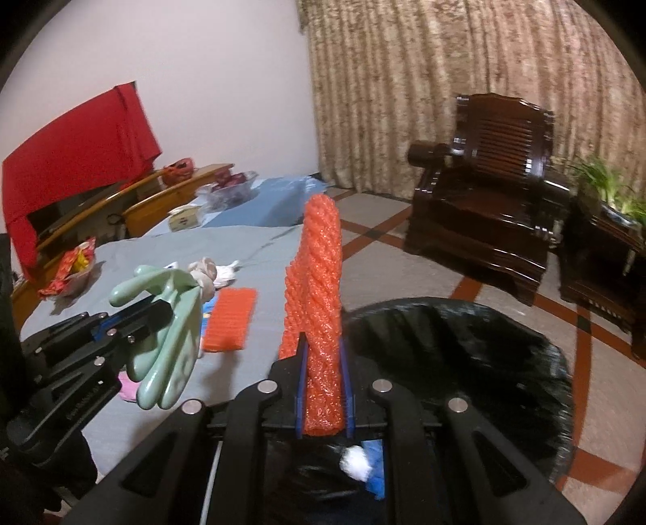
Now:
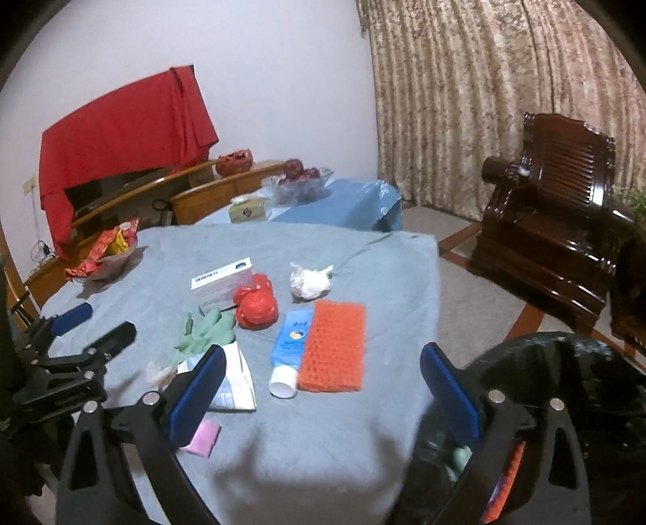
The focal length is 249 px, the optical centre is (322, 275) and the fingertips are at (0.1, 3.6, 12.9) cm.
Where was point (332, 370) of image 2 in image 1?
[225, 336]
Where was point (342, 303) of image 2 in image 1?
[239, 289]
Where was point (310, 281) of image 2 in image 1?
[220, 274]
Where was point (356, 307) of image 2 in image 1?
[250, 292]
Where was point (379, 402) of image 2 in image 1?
[253, 356]
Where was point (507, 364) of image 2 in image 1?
[362, 327]
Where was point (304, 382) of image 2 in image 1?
[206, 345]
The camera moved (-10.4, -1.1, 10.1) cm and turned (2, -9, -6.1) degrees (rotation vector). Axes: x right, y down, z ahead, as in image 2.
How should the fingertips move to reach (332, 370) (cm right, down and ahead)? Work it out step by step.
Match in image 1: (225, 336)
Lens distortion: too large to triangulate
Depth by eye: about 23.9 cm
Right of the camera: about 0.9 cm
Down from the camera: about 9.7 cm
Offset = (right, down, depth) - fingertips = (0.9, 9.7, 23.9) - (0.1, 3.6, 12.9) = (0.8, 6.1, 11.0) cm
Would closing now pinch that exact spot? no
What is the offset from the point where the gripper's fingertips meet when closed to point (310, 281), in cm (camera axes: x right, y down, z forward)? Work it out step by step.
Match in image 1: (220, 274)
Lens distortion: too large to triangulate
Depth by eye: about 35.3 cm
Right of the camera = (x - centre x) * depth / focal length = (310 - 322) * 35.3 / 249 = -1.7 cm
Down from the camera = (y - centre y) * depth / focal length = (281 - 275) * 35.3 / 249 = 0.9 cm
Offset = (right, down, depth) - fingertips = (-1.7, 0.9, 35.3) - (0.1, 3.6, 12.9) = (-1.8, -2.7, 22.4) cm
Would closing now pinch that exact spot? no
